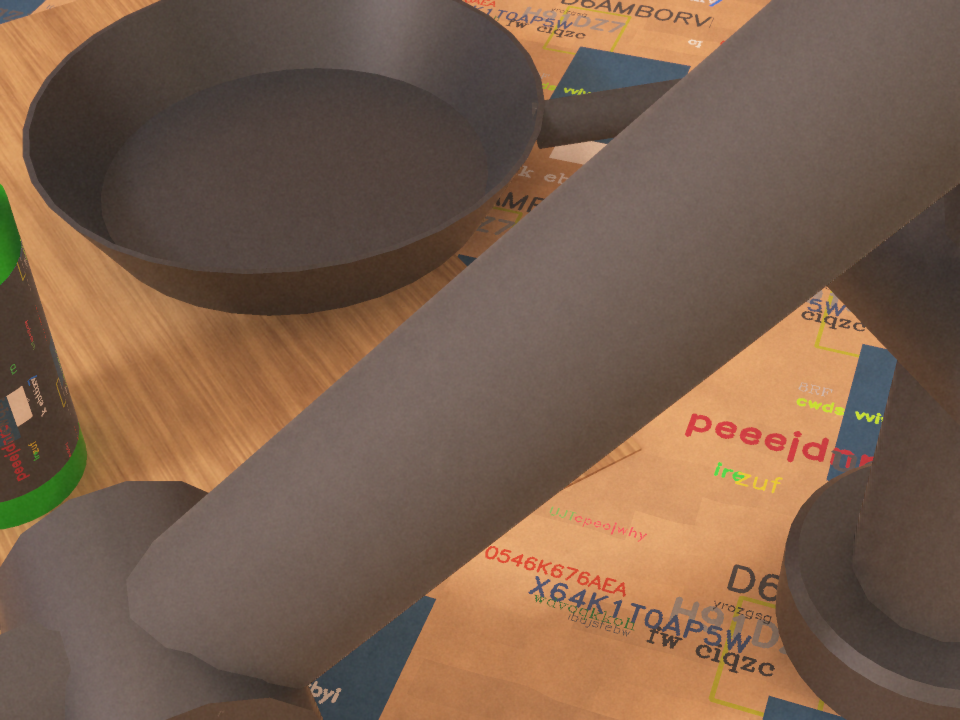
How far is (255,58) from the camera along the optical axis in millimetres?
767

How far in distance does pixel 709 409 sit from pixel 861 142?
0.285 m

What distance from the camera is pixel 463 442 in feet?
1.185

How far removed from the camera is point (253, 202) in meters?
0.691

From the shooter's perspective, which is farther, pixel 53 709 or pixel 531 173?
pixel 531 173

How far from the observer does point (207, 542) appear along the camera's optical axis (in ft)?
1.303

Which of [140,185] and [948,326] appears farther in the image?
[140,185]

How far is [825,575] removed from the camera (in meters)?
0.489

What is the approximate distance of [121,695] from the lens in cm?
39.1

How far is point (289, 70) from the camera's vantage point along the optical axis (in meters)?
0.771

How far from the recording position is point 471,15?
732 mm

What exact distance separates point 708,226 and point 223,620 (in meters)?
0.169

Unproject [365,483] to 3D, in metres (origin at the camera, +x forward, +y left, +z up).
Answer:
(0.371, 0.029, -0.031)

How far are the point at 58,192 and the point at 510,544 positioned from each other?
0.268m

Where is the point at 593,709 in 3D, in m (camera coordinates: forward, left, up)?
(0.496, -0.038, -0.119)

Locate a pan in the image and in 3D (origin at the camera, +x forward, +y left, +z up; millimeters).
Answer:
[296,143], at (724, 91, 107)

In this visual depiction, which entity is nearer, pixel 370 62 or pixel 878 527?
pixel 878 527

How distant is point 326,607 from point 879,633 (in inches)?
7.51
